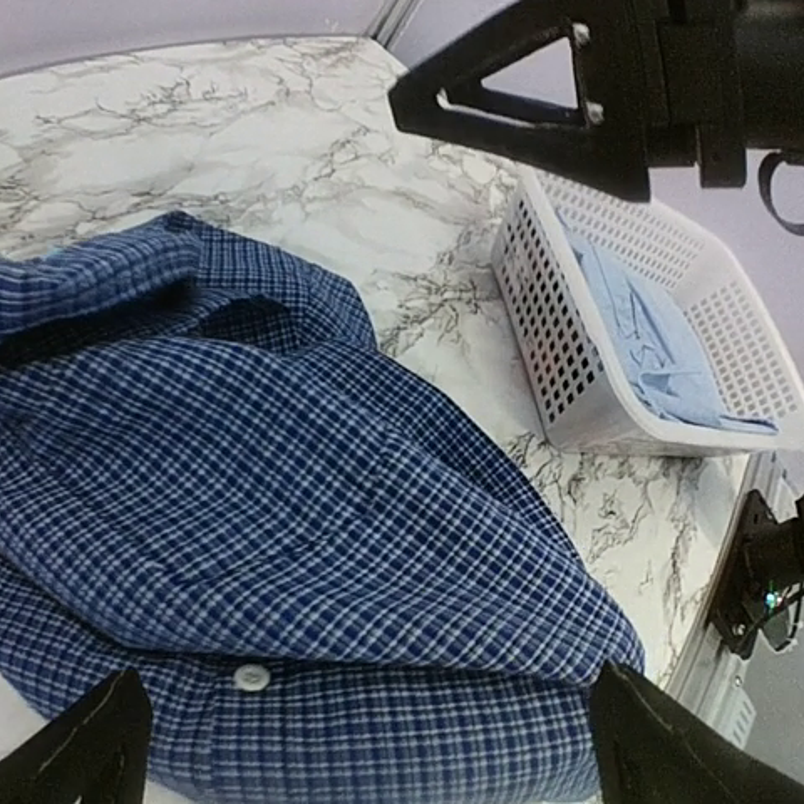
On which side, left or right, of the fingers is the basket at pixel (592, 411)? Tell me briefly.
Pretty sure it's right.

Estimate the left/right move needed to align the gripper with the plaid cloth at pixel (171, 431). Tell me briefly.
7 cm left to line up with the plaid cloth.

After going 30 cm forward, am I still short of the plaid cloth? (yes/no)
no

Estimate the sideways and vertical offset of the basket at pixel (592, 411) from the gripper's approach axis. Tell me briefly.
It's 14 cm right and 5 cm down.

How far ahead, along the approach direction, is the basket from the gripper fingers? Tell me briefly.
Looks like 24 cm.

